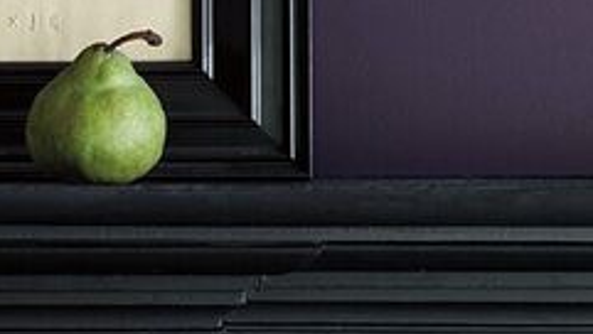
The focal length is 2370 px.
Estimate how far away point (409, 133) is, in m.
1.442
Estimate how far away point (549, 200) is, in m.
1.223
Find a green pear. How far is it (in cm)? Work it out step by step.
Pixel: (99, 116)
Edges: (57, 175), (156, 33)
Span in the image = √((156 - 57)² + (175 - 33)²) = 173 px
Physical span ≈ 9.3 cm
Depth = focal length · physical span / span in the image = 2370 · 9.3 / 173 = 127.4 cm
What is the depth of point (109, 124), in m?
1.268
